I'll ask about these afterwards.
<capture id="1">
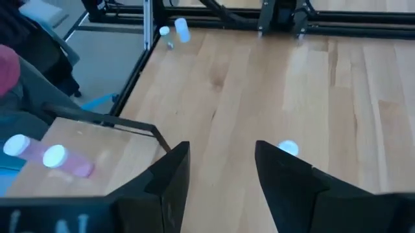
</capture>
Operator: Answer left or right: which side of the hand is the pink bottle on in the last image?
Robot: left
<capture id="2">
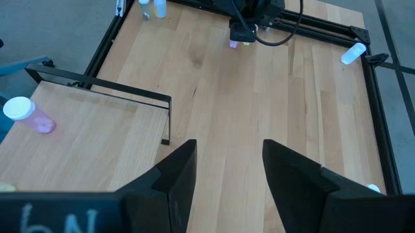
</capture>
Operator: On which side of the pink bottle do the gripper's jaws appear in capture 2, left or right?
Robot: right
